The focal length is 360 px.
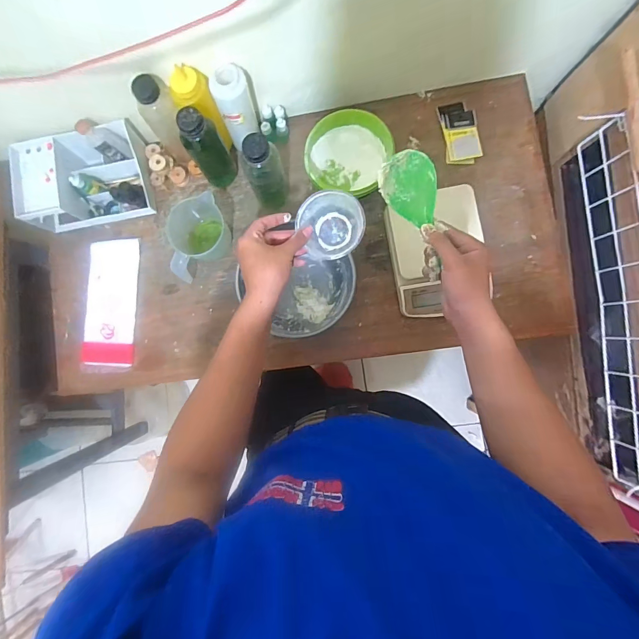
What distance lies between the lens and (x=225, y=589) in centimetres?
20.8

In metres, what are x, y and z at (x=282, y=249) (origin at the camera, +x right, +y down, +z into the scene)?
(-0.055, -0.098, 0.503)

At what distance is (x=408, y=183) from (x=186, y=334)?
489 mm

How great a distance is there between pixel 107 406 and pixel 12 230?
0.591m

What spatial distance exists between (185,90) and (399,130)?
402mm

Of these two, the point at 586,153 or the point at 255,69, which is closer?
the point at 255,69

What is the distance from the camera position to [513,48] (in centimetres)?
69.4

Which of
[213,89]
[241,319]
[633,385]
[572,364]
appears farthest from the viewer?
[572,364]

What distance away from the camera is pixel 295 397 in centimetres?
113.6

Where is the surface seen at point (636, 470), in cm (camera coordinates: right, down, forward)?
(50.6, 24.2, 64.3)

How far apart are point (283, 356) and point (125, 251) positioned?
38.2 cm

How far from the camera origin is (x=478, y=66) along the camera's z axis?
68.1 cm

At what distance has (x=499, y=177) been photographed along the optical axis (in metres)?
0.703

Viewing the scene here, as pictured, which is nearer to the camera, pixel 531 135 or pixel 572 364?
pixel 531 135

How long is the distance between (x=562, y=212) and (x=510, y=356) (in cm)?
50.4

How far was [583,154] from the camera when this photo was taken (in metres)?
0.702

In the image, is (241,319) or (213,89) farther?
(213,89)

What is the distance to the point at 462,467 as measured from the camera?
358mm

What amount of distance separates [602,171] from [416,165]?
0.411 metres

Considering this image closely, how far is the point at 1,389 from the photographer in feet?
2.036

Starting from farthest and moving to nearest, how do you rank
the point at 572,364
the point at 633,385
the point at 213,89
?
the point at 572,364 → the point at 633,385 → the point at 213,89

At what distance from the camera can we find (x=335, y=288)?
2.283 ft

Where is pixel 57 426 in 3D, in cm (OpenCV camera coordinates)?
(-93.5, 38.1, 121.4)
